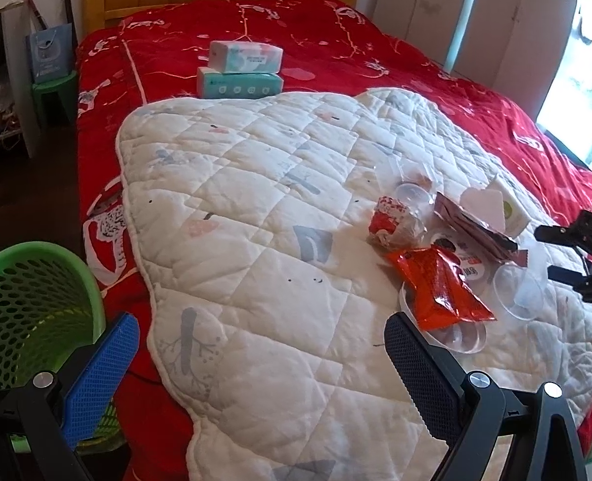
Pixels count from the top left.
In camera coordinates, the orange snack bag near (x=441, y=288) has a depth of 23.2 centimeters.
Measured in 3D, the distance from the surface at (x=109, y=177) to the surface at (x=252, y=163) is 23.1 centimeters.
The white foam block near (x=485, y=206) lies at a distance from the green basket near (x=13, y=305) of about 67.3 centimeters.
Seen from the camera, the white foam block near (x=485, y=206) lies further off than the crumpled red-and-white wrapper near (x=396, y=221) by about 6.3 centimeters.
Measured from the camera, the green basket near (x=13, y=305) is 29.7 centimeters away.
